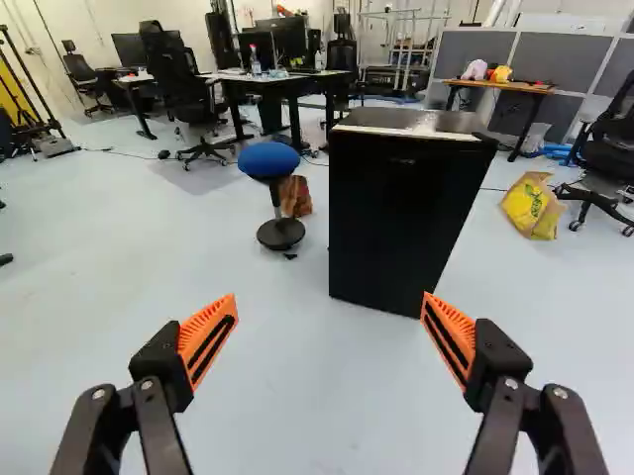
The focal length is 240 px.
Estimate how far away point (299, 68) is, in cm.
225.7
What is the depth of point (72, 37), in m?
3.87
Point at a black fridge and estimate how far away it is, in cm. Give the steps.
Pixel: (395, 214)
Edges: (328, 206), (466, 217)
Size in the image = sqrt((466 - 328)^2 + (217 - 206)^2) = 138 px
Physical size: about 44.6 cm
Distance from the camera = focal length * physical size / size in the image = 240 * 44.6 / 138 = 77.6 cm
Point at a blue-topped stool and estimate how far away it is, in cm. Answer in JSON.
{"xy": [269, 161], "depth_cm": 109.9}
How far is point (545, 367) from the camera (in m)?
0.90
